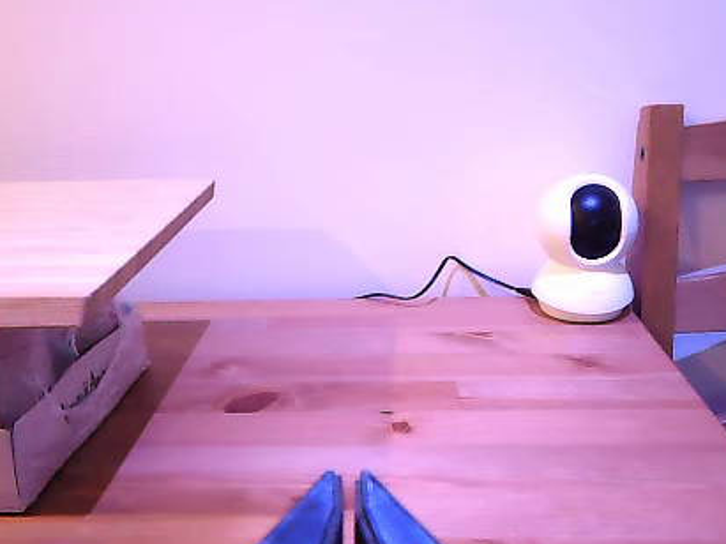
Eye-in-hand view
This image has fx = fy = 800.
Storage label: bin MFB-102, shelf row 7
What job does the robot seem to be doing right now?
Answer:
No clear task is under way; the empty gripper is just pointed across a wooden table.
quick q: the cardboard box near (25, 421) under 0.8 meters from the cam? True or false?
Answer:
true
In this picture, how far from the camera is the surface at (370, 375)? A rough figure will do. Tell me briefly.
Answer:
About 0.65 meters.
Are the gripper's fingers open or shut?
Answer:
Nearly closed, with a small gap.
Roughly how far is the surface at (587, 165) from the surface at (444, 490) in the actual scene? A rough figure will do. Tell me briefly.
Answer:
I get 0.37 meters.
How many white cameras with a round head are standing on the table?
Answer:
There is one white camera on the table.
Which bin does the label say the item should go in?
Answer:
The label says it should go in bin MFB-102.
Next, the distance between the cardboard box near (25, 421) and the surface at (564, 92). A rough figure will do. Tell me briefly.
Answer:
About 0.51 meters, straight-line.
